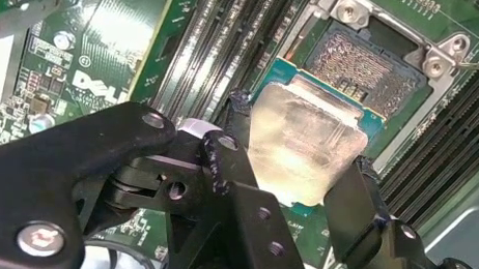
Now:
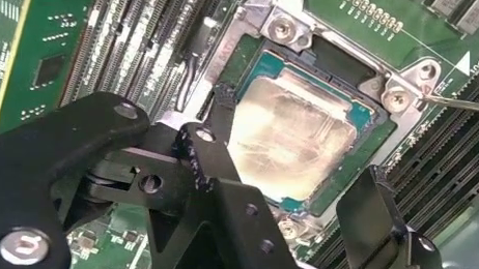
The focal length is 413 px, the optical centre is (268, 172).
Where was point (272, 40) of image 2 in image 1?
[338, 21]
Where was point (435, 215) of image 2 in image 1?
[463, 167]
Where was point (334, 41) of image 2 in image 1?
[386, 21]
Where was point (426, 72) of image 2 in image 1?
[458, 45]
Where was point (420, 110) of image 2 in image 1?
[453, 75]
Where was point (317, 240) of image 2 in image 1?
hidden
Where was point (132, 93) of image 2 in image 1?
[221, 66]
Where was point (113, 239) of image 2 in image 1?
hidden
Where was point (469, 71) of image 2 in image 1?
out of view
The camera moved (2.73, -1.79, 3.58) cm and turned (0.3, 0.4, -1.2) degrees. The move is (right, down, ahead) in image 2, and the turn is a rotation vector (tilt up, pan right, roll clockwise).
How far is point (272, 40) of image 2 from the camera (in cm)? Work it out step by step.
Same point in image 1: (338, 21)
Lens distortion: small
With the camera's turn undone = (338, 21) rotated by (-0.3, -0.4, 1.2) degrees = (338, 25)
Shift in x = 338 - 272 = 66 px
Pixels from centre = 338 - 268 = 70 px
Depth = (focal length * move right - pixels from centre * move ahead) / shift = (413 * 2.73 - 70 * 3.58) / 66 = (1127.49 - 250.6) / 66 = 876.89 / 66 = 13.3 cm
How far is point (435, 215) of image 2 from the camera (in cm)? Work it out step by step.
Same point in image 1: (463, 167)
Lens distortion: small
With the camera's turn undone = (463, 167) rotated by (-0.3, -0.4, 1.2) degrees = (460, 173)
Shift in y = 173 - 215 = -42 px
Pixels from centre = 173 - 172 = 1 px
Depth = (focal length * move down - pixels from centre * move ahead) / shift = (413 * (-1.79) - 1 * 3.58) / (-42) = (-739.27 - 3.58) / (-42) = -742.85 / (-42) = 17.7 cm
